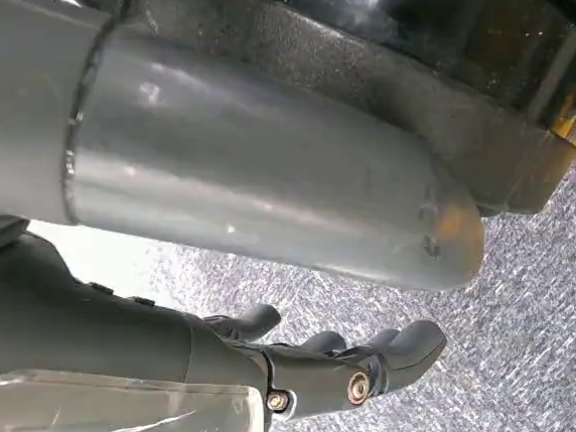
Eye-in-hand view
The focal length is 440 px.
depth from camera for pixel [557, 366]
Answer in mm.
548 millimetres
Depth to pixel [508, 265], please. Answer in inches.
24.8 inches
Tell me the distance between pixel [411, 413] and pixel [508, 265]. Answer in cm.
29.1 centimetres
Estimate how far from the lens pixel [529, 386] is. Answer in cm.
57.2 centimetres
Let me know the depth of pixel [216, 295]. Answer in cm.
106.0 centimetres
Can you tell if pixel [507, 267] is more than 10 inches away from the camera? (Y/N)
Y
